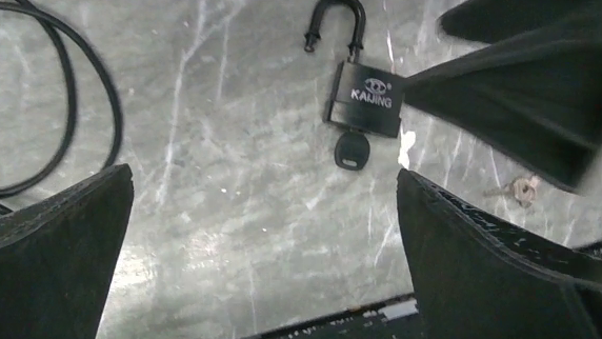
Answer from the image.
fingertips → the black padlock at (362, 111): 20 centimeters
